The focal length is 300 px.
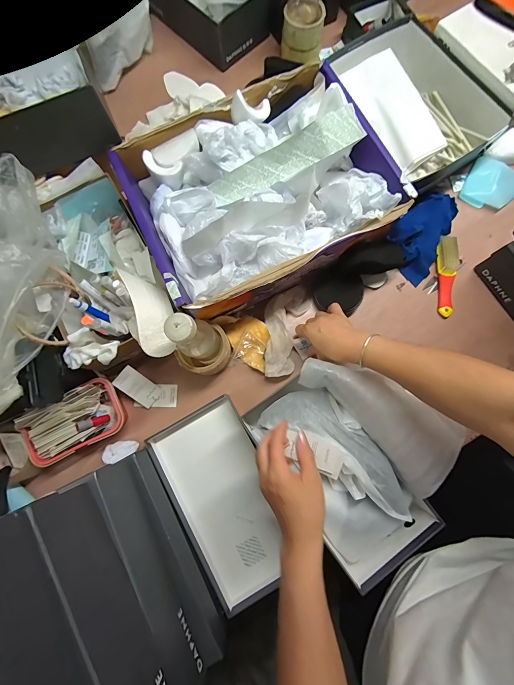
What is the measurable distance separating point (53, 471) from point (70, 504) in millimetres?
313

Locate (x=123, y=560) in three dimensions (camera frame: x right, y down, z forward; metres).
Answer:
(-0.154, 0.251, 0.342)

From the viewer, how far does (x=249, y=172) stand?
0.484 m

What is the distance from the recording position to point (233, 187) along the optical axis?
502 millimetres

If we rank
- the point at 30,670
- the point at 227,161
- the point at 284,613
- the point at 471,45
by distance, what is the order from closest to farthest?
the point at 30,670 → the point at 284,613 → the point at 227,161 → the point at 471,45

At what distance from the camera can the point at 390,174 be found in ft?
1.546

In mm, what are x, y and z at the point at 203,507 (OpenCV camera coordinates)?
(-97, 298, 536)

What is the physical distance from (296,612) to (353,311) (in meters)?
0.459

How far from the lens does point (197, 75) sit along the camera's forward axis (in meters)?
0.697

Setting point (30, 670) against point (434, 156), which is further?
point (434, 156)

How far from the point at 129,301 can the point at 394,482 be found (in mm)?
484

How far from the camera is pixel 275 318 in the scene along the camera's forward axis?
21.63 inches

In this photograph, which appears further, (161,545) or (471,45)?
(471,45)

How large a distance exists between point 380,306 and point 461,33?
1.719ft

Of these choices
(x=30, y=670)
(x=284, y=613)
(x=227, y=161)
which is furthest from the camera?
(x=227, y=161)

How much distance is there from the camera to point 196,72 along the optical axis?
2.295 ft

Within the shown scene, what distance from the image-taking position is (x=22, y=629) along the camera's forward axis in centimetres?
21.9

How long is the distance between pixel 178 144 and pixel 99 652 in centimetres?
66.0

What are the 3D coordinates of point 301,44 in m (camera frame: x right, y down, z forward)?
(0.095, -0.635, 0.632)

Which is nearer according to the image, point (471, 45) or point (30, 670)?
point (30, 670)

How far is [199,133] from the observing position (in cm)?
51.4

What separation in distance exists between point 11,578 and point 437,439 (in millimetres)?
507

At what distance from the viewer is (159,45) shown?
2.251 ft
